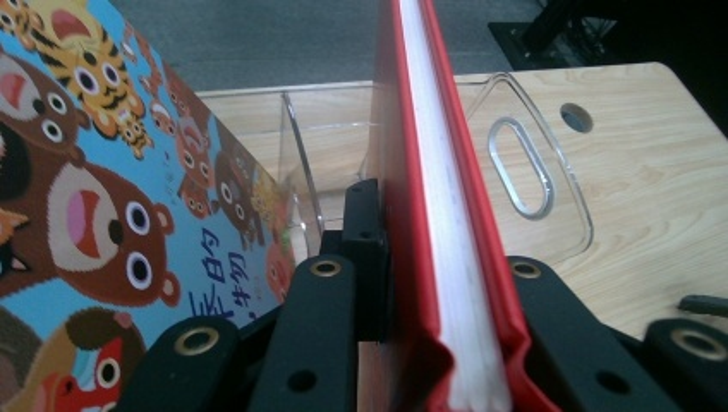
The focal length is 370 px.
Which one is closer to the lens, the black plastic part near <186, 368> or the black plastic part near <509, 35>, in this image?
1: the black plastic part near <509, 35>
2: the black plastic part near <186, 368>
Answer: 2
